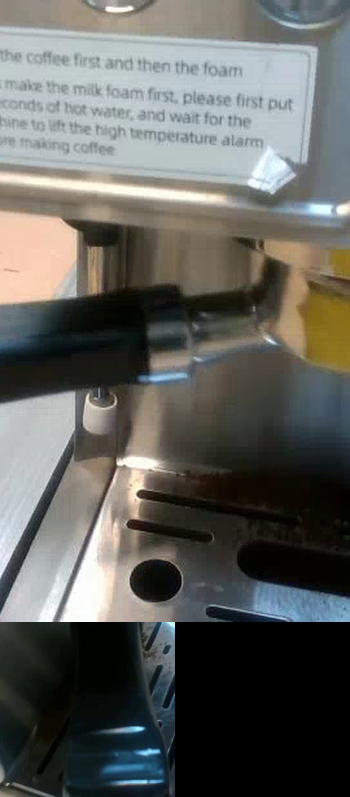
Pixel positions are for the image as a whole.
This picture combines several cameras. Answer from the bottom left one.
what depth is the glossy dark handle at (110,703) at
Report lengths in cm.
approx. 9.4 cm

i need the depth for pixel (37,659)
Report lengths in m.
approx. 0.228 m

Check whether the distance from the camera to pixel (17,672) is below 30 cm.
yep

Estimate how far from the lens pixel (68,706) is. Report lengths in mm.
approx. 259 mm

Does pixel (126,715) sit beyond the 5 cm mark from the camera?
yep

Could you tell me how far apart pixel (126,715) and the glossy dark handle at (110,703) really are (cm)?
approx. 0.6 cm

